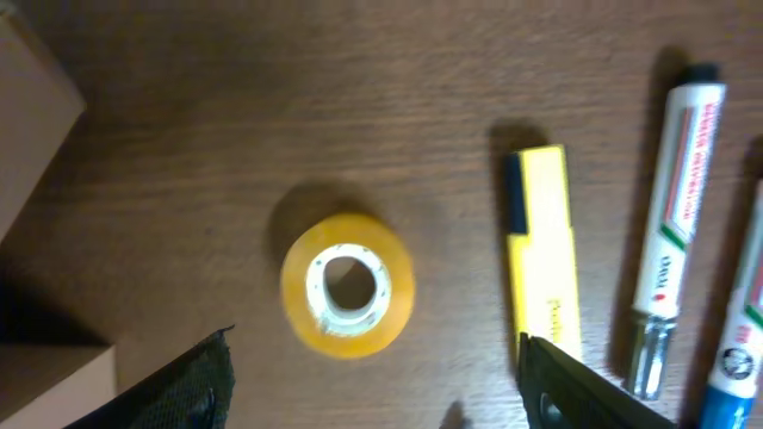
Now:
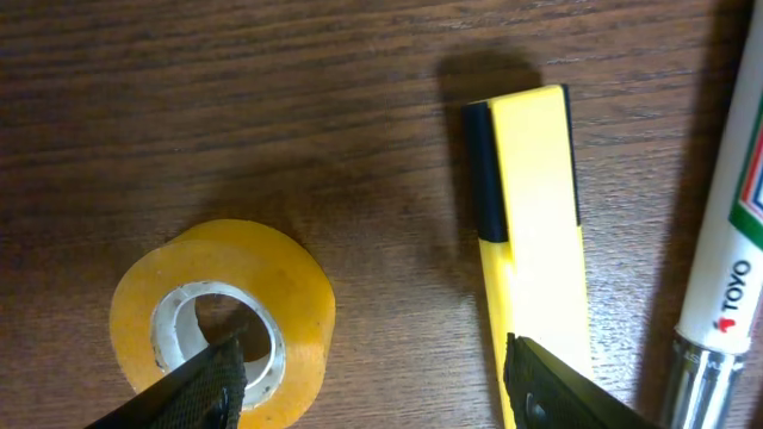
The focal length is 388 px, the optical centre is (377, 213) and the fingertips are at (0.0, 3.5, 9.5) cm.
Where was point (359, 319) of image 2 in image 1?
[426, 287]
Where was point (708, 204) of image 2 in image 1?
[647, 223]
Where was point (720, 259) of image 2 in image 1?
[655, 256]
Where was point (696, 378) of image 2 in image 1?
[645, 336]
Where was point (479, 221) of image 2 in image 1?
[510, 222]
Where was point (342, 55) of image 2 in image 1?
[432, 121]
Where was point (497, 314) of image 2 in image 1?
[518, 287]
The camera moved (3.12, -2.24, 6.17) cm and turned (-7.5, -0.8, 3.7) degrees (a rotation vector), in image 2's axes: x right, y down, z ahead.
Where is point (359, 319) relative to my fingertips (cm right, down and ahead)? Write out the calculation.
In image 1: (426, 287)
Lens distortion: small
Corrected for the turn = (426, 287) rotated by (7.5, 0.8, -3.7) degrees = (434, 232)
Disparity in y = 232 - 319 = -87 px
Pixels from centre = 232 - 213 = 19 px
Depth = (focal length * move down - pixels from centre * move ahead) / disparity = (388 * (-2.24) - 19 * 6.17) / (-87) = (-869.12 - 117.23) / (-87) = -986.35 / (-87) = 11.3 cm
Right of the camera = (x - centre x) * depth / focal length = (359 - 377) * 11.3 / 388 = -0.5 cm
Down from the camera = (y - centre y) * depth / focal length = (319 - 213) * 11.3 / 388 = 3.1 cm
From the fingertips = (right, down, depth) - fingertips = (-0.5, 3.1, 11.3) - (0.0, 3.5, 9.5) = (-0.5, -0.4, 1.8) cm
Between the fingers? no
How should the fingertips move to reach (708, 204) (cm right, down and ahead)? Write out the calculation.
In image 1: (647, 223)
Lens distortion: small
Corrected for the turn = (647, 223) rotated by (7.5, 0.8, -3.7) degrees = (656, 154)
Disparity in x = 656 - 708 = -52 px
Pixels from centre = 656 - 377 = 279 px
Depth = (focal length * move right - pixels from centre * move ahead) / disparity = (388 * 3.12 - 279 * 6.17) / (-52) = (1210.56 - 1721.43) / (-52) = -510.87 / (-52) = 9.8 cm
Right of the camera = (x - centre x) * depth / focal length = (708 - 377) * 9.8 / 388 = 8.4 cm
Down from the camera = (y - centre y) * depth / focal length = (204 - 213) * 9.8 / 388 = -0.2 cm
From the fingertips = (right, down, depth) - fingertips = (8.4, -0.2, 9.8) - (0.0, 3.5, 9.5) = (8.4, -3.7, 0.3) cm
Between the fingers? no
